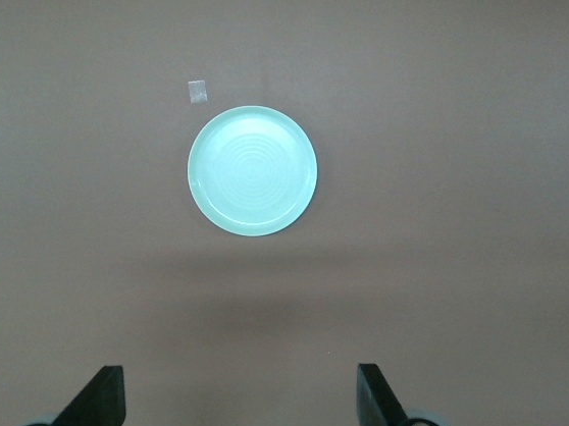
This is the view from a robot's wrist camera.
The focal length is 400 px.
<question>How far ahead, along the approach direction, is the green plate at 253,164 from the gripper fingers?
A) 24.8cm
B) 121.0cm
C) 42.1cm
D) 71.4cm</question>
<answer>C</answer>
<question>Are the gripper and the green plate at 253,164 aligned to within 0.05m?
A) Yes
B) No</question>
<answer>B</answer>
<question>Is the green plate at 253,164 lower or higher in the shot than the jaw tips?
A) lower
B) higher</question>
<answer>B</answer>
